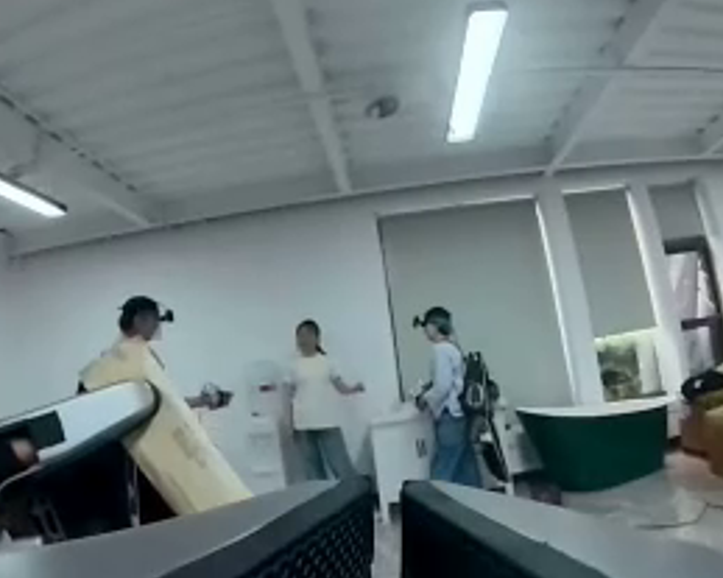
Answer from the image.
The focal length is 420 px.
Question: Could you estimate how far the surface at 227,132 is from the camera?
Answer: 9.1 feet

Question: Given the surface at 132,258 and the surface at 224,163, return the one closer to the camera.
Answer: the surface at 224,163

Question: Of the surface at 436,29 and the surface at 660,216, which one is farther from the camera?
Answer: the surface at 660,216

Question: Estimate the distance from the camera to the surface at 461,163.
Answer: 11.3 feet

